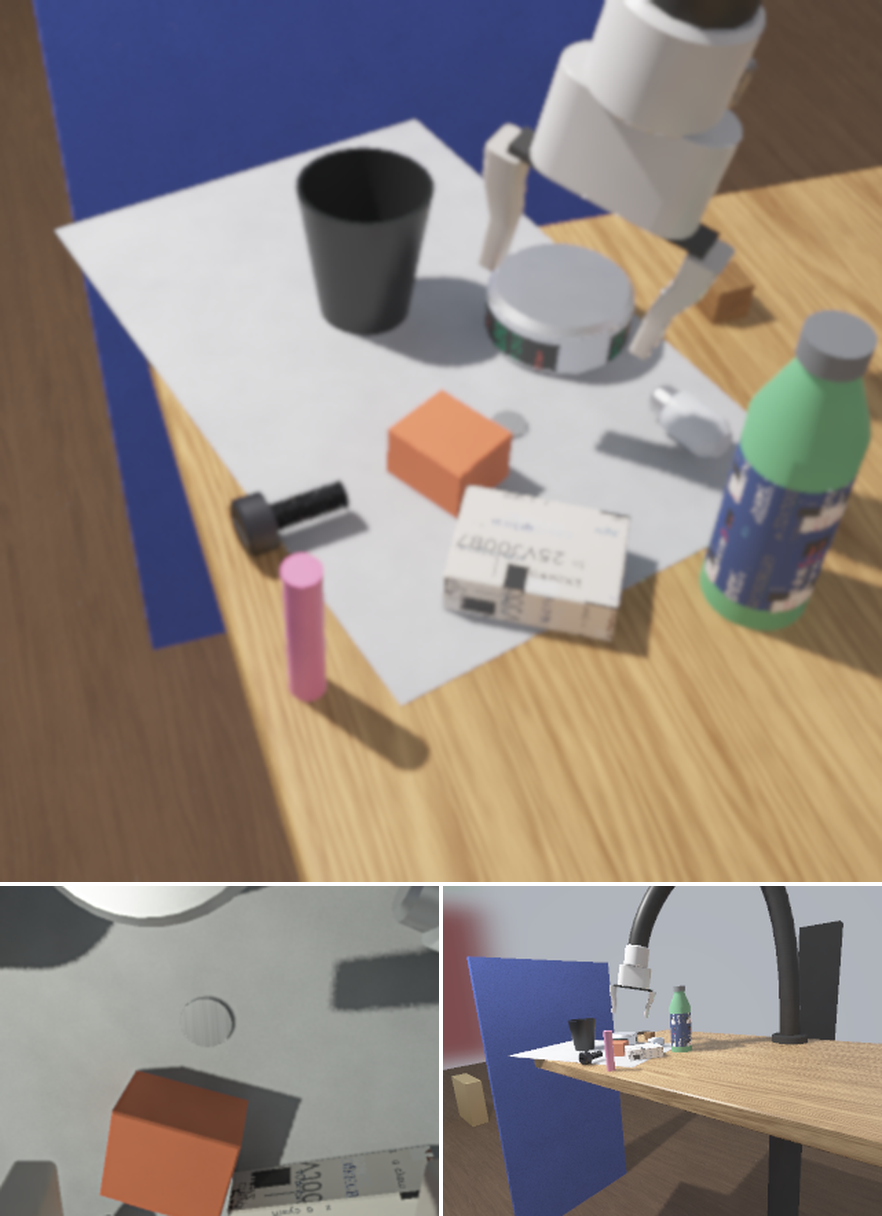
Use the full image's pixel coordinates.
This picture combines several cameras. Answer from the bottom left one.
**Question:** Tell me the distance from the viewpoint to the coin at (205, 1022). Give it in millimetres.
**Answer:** 196 millimetres or so.

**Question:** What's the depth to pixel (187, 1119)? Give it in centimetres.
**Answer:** 19.0 centimetres, roughly.

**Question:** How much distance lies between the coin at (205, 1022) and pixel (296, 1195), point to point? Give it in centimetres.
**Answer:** roughly 7.7 centimetres

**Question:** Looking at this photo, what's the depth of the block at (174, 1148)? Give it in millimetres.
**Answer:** 187 millimetres from the camera.

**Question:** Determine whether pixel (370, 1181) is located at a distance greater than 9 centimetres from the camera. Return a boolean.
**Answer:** True

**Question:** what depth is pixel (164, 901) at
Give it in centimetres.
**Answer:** Approximately 14.4 centimetres.

